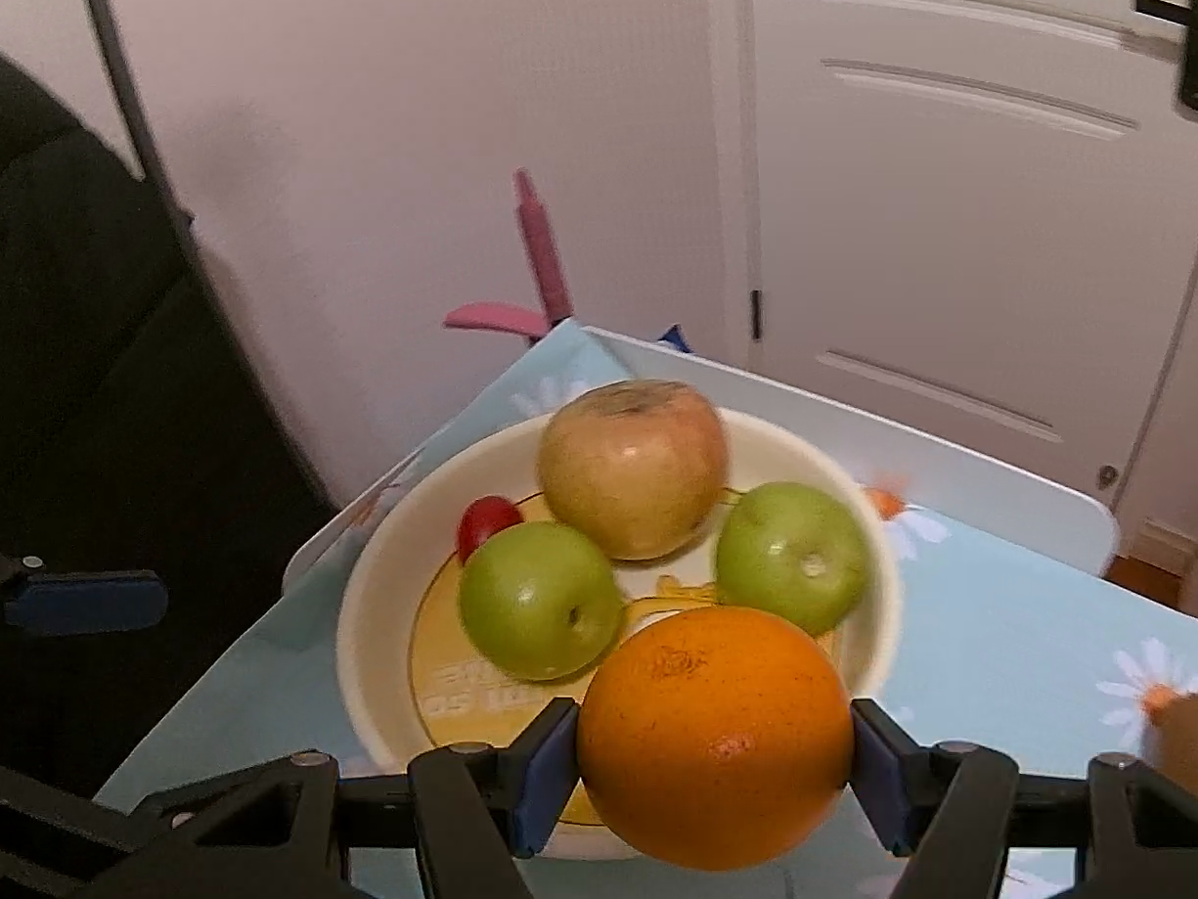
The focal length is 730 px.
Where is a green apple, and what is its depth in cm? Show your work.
Position in the image: (542, 606)
Opposite edges: (484, 655), (594, 545)
Apparent span = √((594 - 484)² + (655 - 545)²) = 156 px
True span ≈ 5.1 cm
Depth = focal length × true span / apparent span = 730 × 5.1 / 156 = 23.9 cm
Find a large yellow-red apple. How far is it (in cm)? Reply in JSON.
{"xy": [635, 457], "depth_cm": 25.0}
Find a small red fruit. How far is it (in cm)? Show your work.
Position in the image: (477, 515)
Opposite edges: (457, 540), (512, 501)
Apparent span = √((512 - 457)² + (540 - 501)²) = 67 px
True span ≈ 2.7 cm
Depth = focal length × true span / apparent span = 730 × 2.7 / 67 = 29.4 cm
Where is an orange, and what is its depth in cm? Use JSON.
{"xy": [716, 735], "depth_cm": 11.5}
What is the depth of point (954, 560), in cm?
28.9
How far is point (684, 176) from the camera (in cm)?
112.5
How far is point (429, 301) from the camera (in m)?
0.808
